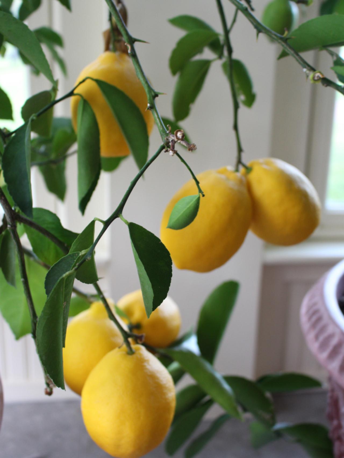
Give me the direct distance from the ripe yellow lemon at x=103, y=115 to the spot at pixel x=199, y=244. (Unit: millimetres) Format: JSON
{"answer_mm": 157}
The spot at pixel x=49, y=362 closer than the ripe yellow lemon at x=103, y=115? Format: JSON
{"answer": true}
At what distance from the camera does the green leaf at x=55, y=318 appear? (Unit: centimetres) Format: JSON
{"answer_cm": 40.8}
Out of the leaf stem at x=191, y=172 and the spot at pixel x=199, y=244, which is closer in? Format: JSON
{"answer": "leaf stem at x=191, y=172"}
